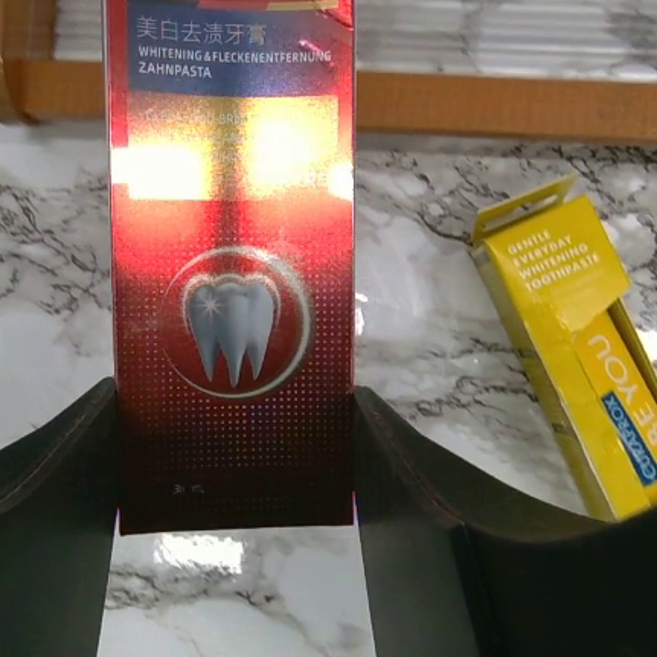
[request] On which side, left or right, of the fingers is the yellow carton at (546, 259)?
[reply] The yellow carton at (546, 259)? right.
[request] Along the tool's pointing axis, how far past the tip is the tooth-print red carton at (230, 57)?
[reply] I'd say 45 mm.
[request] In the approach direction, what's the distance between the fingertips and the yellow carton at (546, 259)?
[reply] Estimated 59 mm.
